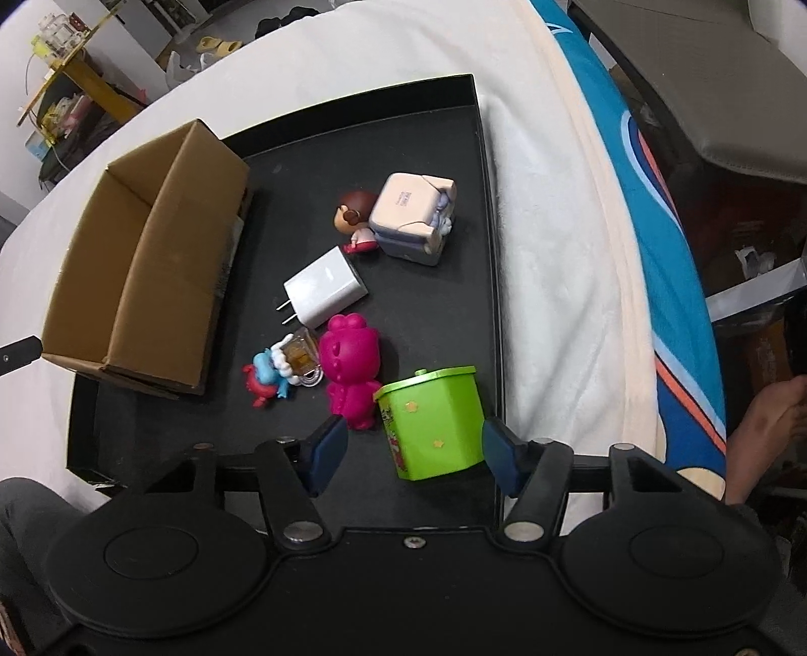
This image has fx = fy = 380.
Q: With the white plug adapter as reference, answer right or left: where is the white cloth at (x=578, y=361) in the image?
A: Right.
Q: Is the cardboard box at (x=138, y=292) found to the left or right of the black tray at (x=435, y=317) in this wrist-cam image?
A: Left.
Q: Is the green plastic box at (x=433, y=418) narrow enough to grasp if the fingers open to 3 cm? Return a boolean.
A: False
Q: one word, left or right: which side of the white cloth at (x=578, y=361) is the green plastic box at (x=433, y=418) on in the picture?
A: Left.
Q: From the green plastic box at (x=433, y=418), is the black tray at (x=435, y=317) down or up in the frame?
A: Up.
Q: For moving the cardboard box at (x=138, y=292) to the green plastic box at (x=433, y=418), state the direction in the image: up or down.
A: Down.
